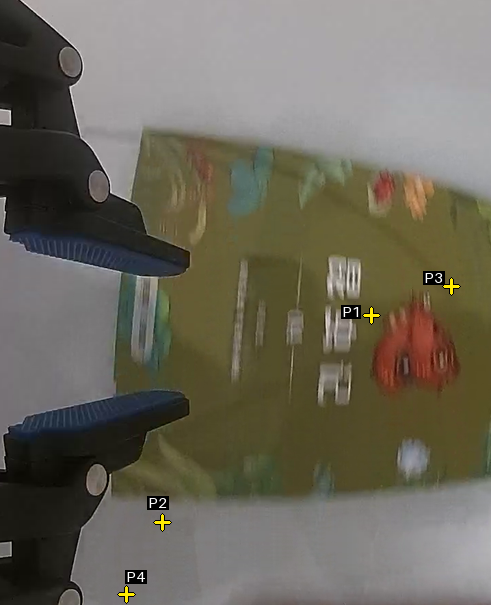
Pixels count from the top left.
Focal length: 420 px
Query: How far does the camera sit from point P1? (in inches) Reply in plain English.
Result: That's 7 in.
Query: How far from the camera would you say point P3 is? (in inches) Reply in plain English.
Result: It's 8 in away.
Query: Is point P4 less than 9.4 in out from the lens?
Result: Yes
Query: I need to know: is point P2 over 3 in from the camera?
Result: Yes
